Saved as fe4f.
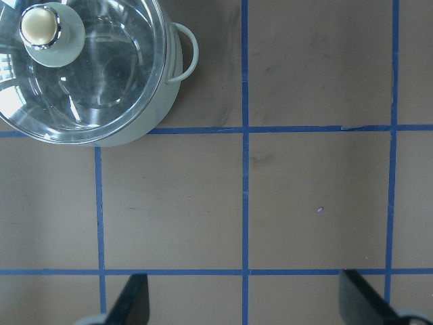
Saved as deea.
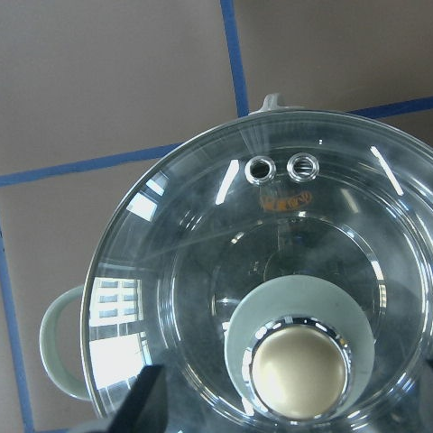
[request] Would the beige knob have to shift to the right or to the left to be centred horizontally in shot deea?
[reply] left
